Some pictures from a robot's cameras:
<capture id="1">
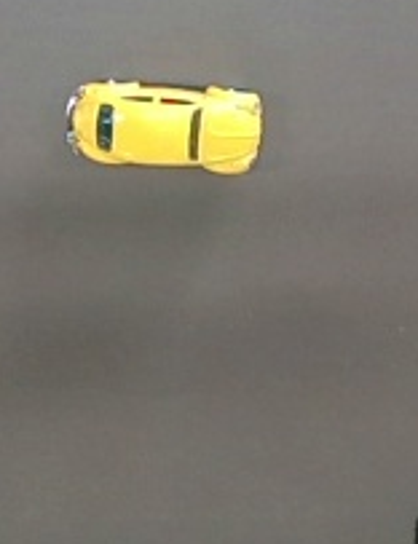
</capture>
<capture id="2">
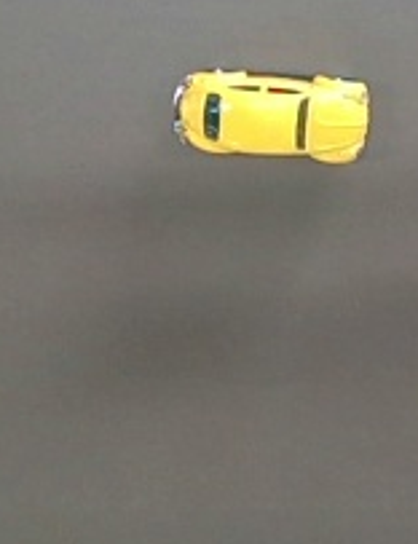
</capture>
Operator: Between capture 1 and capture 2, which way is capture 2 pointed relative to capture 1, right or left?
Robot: left
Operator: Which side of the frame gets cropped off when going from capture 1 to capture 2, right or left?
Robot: right
